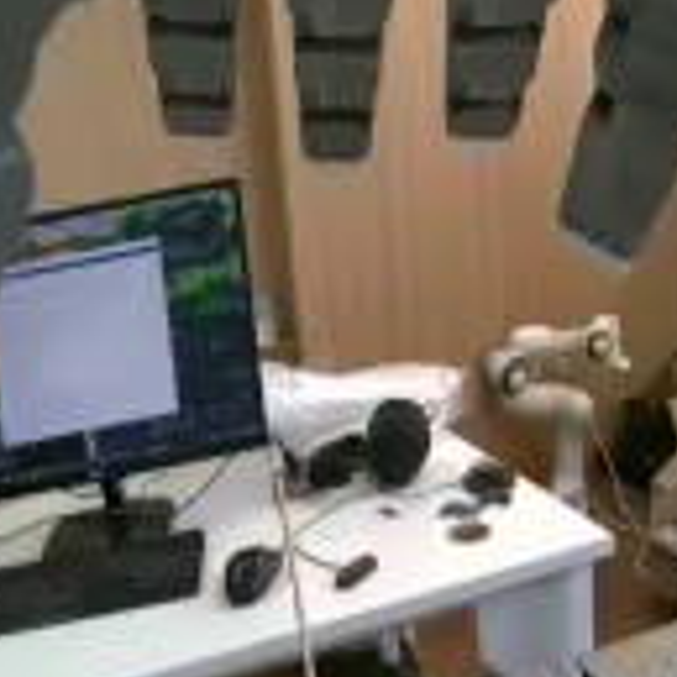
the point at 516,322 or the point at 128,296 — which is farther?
the point at 516,322

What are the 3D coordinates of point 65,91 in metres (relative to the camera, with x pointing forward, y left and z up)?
(2.556, 0.976, 0.663)

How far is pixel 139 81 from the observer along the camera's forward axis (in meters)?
2.626

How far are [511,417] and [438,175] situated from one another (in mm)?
754

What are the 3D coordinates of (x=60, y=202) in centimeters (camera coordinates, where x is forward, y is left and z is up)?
(256.6, 100.4, 37.0)

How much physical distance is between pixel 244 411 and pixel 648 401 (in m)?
2.523

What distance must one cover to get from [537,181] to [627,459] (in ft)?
3.190

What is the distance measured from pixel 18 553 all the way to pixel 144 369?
11.67 inches

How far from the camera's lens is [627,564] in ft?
8.240

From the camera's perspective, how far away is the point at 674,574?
7.234 ft

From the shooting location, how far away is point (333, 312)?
272.1 cm

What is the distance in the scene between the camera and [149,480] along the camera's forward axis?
131.3 centimetres

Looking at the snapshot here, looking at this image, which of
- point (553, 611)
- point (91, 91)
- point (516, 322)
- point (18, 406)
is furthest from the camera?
point (516, 322)

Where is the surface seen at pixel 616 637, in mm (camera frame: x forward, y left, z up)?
(2137, -826, -672)

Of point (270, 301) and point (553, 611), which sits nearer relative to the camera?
point (553, 611)

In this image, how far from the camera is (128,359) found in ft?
3.566

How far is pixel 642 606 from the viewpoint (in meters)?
2.275

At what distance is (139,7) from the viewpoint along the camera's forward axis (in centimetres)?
261.6

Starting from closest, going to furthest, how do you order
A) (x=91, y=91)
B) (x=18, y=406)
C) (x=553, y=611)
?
(x=553, y=611) → (x=18, y=406) → (x=91, y=91)

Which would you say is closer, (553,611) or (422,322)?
(553,611)

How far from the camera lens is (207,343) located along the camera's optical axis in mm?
1102

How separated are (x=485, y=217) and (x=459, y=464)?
5.928 feet

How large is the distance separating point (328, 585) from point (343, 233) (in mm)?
1901
